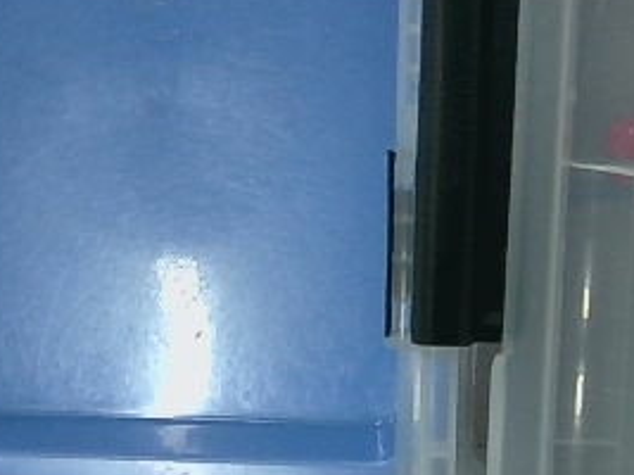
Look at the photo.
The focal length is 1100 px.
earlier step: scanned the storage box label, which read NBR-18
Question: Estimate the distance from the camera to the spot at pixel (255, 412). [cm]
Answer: 48.2 centimeters

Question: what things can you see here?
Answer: a blue plastic surface, a black clip-like piece, clear plastic container parts, a blurry pinkish-red spot

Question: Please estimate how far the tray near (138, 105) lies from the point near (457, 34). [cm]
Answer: 21.4 centimeters

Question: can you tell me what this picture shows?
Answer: it's a close-up of a glossy blue plastic surface on the left, with a black piece and cloudy clear plastic containers on the right.

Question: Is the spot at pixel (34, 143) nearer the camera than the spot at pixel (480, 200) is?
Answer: no

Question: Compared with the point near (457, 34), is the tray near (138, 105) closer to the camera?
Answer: no

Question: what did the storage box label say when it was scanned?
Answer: the label read NBR-18.

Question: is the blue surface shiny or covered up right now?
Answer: it's uncovered and shiny, with a bright glare on it.

